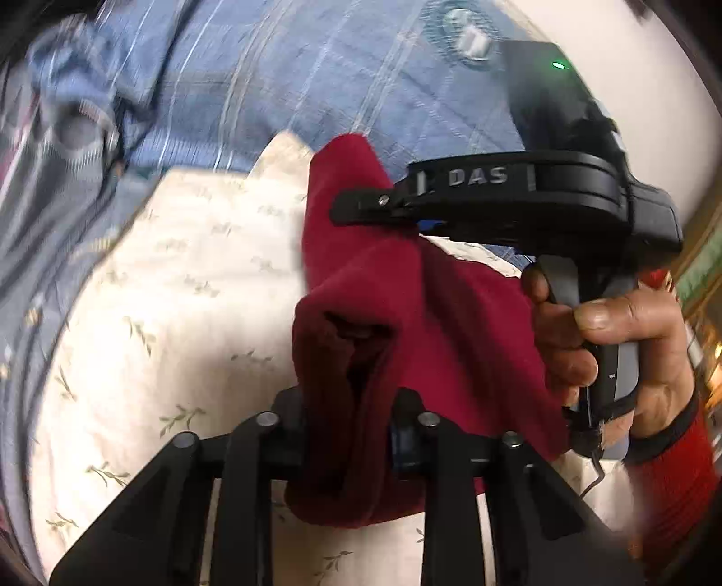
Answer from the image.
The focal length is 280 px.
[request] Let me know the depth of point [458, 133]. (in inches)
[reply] ~11.7 inches.
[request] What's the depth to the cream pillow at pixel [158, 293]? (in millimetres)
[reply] ~137 millimetres.
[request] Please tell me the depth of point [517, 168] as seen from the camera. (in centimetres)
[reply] ~7.0 centimetres.
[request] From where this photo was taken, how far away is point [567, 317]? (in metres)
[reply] ~0.096 metres.
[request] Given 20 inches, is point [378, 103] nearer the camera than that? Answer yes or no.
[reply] Yes.
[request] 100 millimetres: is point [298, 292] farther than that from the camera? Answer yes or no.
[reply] Yes.
